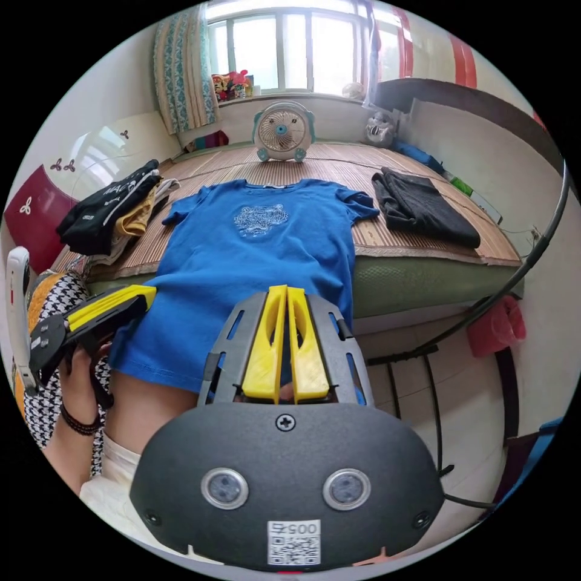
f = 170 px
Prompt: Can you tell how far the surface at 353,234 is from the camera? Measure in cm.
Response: Maybe 38.2 centimeters.

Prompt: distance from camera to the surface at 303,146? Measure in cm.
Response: 67.0 centimeters or so.

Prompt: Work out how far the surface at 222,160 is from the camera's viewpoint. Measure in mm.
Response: That's 890 millimeters.

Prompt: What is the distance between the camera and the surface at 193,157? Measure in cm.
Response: I'd say 117.5 centimeters.

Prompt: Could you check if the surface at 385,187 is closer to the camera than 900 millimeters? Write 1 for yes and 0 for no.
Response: 1

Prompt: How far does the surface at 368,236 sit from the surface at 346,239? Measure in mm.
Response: Approximately 80 millimeters.

